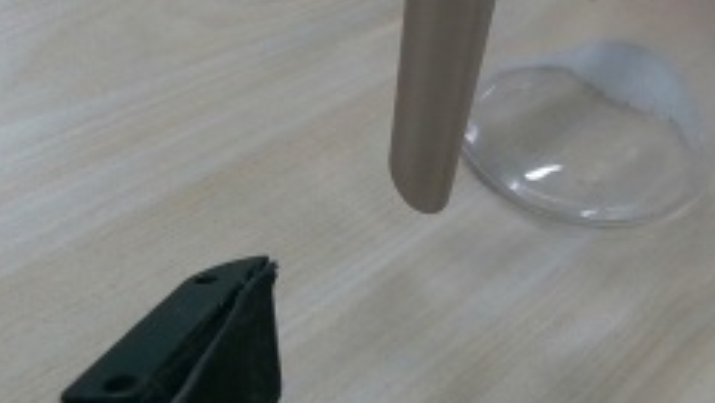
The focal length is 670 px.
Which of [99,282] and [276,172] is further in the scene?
[276,172]

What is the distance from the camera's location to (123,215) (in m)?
0.174

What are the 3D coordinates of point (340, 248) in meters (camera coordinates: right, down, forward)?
(-0.004, 0.012, 0.168)

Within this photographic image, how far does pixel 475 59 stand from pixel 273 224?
0.076 m

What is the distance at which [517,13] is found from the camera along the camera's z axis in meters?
0.139

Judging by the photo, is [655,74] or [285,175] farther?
[285,175]

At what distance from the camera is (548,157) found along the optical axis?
16.0 centimetres

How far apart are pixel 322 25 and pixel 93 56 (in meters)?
0.069

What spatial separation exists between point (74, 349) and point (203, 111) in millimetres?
76

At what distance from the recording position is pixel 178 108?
0.200m

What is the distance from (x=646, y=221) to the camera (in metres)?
0.170

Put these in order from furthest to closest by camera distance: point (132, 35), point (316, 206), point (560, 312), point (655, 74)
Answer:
point (132, 35) > point (316, 206) > point (560, 312) > point (655, 74)

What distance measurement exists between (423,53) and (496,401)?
75 mm

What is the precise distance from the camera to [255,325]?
0.092m

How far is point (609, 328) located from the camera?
5.94 inches

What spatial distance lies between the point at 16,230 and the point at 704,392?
0.543 feet

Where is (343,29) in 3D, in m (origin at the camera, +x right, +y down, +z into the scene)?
(-0.003, -0.056, 0.226)

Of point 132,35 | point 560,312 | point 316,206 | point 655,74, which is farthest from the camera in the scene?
point 132,35

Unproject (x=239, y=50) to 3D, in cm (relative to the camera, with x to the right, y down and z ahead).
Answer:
(-3.5, -4.6, 21.7)

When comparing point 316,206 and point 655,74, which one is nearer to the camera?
point 655,74

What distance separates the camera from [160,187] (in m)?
0.180

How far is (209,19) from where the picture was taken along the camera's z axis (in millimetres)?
227
